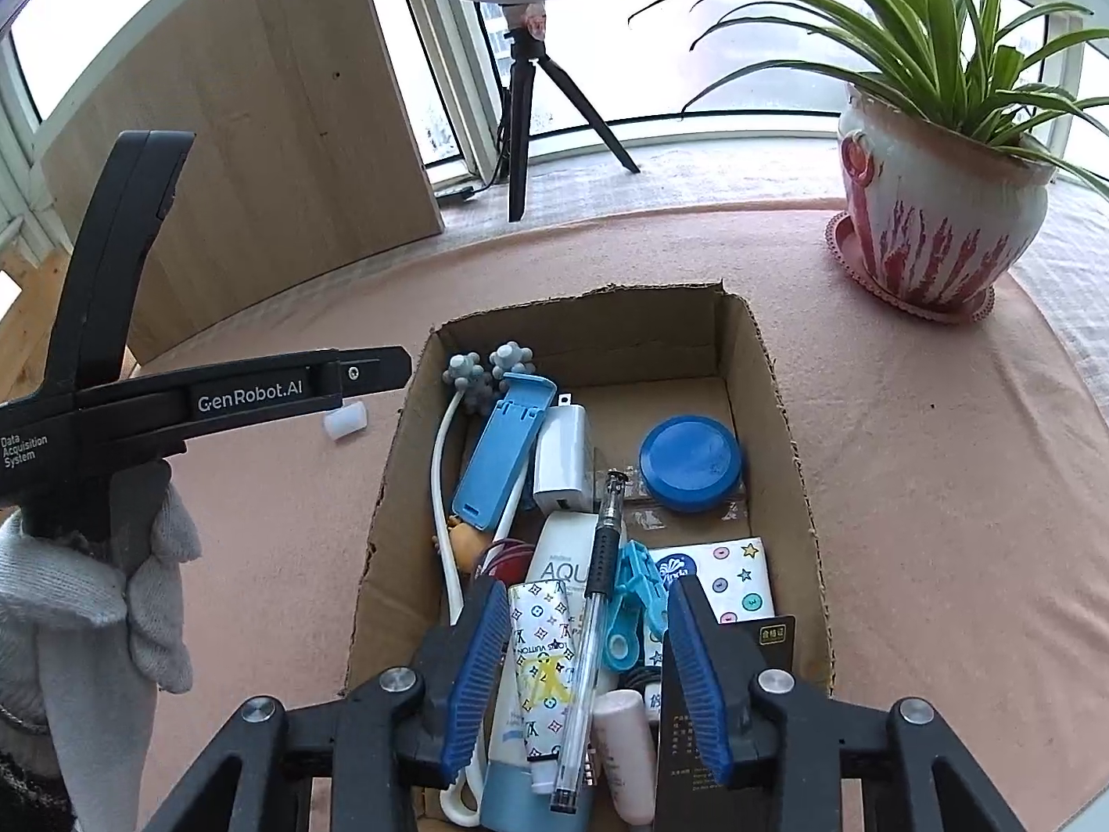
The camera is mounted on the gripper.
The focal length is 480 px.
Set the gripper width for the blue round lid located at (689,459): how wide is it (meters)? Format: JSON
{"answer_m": 0.049}

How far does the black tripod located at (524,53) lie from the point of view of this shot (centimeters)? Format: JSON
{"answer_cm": 32.0}

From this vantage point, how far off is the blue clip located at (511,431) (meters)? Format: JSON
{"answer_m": 0.231}

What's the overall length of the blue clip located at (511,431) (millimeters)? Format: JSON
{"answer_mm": 79}

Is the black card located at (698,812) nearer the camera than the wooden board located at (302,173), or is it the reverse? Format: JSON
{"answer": "black card"}

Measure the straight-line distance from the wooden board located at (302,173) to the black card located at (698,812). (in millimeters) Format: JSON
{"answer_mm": 588}

